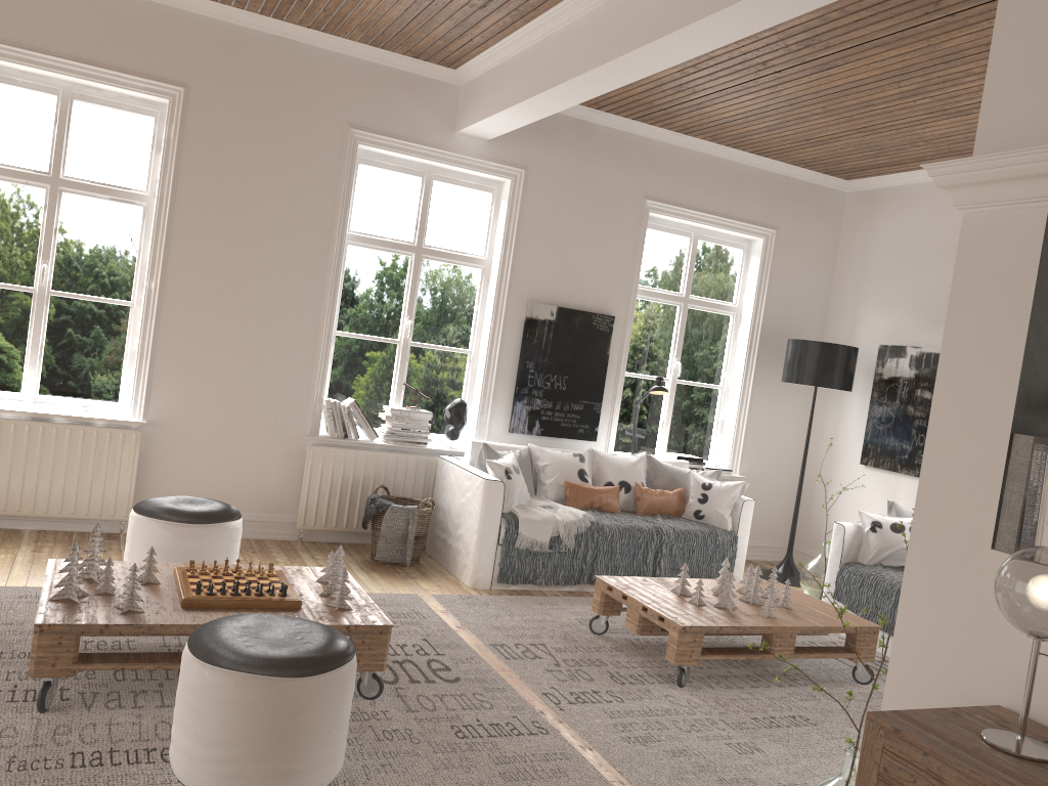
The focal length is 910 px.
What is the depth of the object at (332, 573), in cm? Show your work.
Endpoints: (341, 545), (343, 594)
Physical size ~ 19.9 cm
Apparent size = sqrt((343 - 341)**2 + (594 - 545)**2) = 49 px
Depth = focal length * physical size / apparent size = 910 * 19.9 / 49 = 369.6 cm
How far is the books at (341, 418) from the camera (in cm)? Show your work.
Endpoints: (335, 399), (343, 438)
Physical size ~ 25.4 cm
Apparent size = sqrt((343 - 335)**2 + (438 - 399)**2) = 40 px
Depth = focal length * physical size / apparent size = 910 * 25.4 / 40 = 577.9 cm
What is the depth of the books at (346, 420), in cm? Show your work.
Endpoints: (342, 402), (350, 439)
Physical size ~ 23.8 cm
Apparent size = sqrt((350 - 342)**2 + (439 - 402)**2) = 38 px
Depth = focal length * physical size / apparent size = 910 * 23.8 / 38 = 569.9 cm
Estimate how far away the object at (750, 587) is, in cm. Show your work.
Endpoints: (750, 564), (750, 603)
Physical size ~ 19.6 cm
Apparent size = 603 - 564 = 39 px
Depth = focal length * physical size / apparent size = 910 * 19.6 / 39 = 457.3 cm
